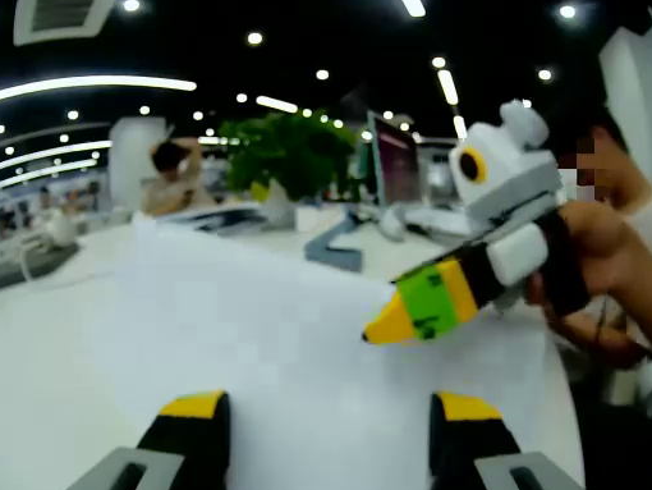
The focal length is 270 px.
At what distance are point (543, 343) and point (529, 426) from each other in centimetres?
9.3

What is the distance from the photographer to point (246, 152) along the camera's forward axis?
51.7 centimetres

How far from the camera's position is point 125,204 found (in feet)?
13.357

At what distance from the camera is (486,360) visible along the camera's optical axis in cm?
14.0

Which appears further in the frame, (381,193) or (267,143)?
(381,193)

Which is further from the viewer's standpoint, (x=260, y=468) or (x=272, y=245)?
(x=272, y=245)

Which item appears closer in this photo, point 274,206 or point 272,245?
point 272,245

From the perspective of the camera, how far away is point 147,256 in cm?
39.6

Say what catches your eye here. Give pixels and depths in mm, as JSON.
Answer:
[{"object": "paper", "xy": [315, 363], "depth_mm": 149}]

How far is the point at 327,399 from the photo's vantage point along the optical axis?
120 mm

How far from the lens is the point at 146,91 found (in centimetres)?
364.7

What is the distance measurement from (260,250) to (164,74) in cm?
453.4

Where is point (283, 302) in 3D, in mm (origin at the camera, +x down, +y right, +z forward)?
(50, -38, 233)

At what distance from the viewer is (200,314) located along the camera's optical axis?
0.684 ft

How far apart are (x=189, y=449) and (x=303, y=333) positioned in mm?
130

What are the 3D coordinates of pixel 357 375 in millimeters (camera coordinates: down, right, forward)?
(72, 17, 138)

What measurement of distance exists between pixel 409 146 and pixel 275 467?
848 mm

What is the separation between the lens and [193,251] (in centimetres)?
41.4
